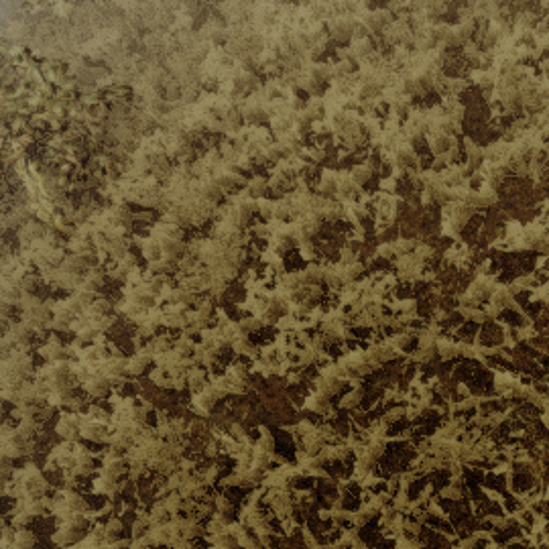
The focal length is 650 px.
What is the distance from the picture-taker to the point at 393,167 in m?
5.85

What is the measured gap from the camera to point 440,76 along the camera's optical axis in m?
6.19

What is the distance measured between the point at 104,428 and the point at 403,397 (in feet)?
9.22

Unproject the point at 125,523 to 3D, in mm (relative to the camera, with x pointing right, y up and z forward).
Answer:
(-1382, -2254, 5822)

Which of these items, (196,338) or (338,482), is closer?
(338,482)

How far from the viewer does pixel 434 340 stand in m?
5.19

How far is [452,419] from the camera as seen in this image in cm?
504

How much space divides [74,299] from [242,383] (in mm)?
2168

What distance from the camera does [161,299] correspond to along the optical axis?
19.8ft

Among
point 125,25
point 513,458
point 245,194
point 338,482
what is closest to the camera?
point 513,458

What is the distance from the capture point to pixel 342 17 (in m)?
6.85

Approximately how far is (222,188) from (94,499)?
126 inches

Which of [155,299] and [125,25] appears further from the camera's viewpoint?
[125,25]

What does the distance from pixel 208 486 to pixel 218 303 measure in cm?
166

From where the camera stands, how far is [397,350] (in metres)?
5.18

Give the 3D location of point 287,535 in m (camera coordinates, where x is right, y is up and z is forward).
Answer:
(0.04, -1.88, 4.91)

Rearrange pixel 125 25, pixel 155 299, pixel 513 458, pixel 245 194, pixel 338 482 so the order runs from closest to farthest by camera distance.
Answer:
pixel 513 458
pixel 338 482
pixel 155 299
pixel 245 194
pixel 125 25

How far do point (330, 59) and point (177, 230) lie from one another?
87.1 inches

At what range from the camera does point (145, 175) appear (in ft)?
22.1

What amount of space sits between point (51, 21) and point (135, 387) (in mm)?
5787

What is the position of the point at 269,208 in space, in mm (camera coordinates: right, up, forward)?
(-101, 622, 6192)

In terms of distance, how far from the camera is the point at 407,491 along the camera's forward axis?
4775mm

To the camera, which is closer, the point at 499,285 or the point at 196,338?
the point at 499,285
